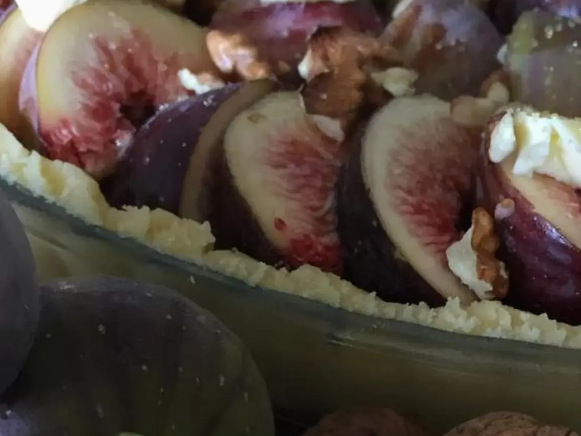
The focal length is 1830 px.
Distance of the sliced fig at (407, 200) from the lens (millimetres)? That's 305 mm.
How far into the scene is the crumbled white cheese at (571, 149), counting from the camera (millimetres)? 299 mm.
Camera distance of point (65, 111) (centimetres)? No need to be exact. 32 cm, roughly.
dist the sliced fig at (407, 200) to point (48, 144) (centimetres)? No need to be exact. Roughly 6 cm.
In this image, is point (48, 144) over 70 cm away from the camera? no
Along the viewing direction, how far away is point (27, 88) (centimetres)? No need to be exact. It's 32 cm away.
